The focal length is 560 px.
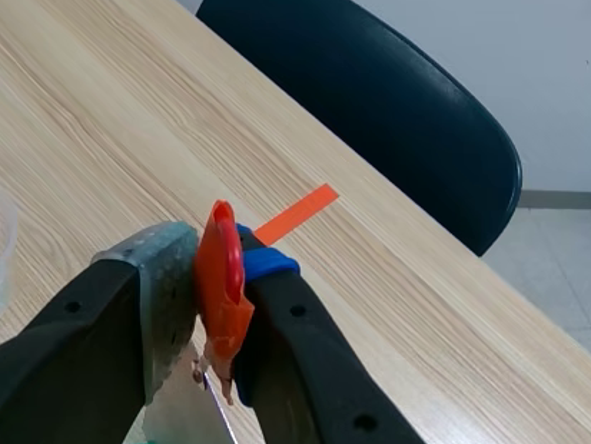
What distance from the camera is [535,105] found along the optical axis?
4.403 ft

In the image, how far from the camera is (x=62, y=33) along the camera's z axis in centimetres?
58.3

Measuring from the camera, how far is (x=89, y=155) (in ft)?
1.642

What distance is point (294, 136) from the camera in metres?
0.589

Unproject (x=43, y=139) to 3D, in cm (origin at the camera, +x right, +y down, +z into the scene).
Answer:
(-22.9, -7.5, 49.5)

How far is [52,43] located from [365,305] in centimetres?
41.6

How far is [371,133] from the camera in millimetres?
622

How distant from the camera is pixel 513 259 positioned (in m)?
1.575

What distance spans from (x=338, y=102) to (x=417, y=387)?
0.322 m

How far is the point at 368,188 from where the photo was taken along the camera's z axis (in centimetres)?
57.6

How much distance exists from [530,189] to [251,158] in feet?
4.230

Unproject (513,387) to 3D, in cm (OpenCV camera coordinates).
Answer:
(18.5, 14.1, 48.7)

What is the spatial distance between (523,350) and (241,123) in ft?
1.130

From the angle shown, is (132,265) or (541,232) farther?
(541,232)

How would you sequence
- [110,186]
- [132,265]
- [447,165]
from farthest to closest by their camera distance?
[447,165] > [110,186] > [132,265]

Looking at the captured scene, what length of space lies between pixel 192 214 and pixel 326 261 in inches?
5.02

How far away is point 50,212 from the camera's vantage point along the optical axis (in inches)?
17.88

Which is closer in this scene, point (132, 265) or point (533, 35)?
point (132, 265)

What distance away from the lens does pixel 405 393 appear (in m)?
0.453

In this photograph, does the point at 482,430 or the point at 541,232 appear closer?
the point at 482,430

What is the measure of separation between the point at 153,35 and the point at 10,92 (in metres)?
0.178

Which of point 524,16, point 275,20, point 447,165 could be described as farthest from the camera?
point 524,16

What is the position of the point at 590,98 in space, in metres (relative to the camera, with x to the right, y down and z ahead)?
(0.690, -0.290, 1.359)
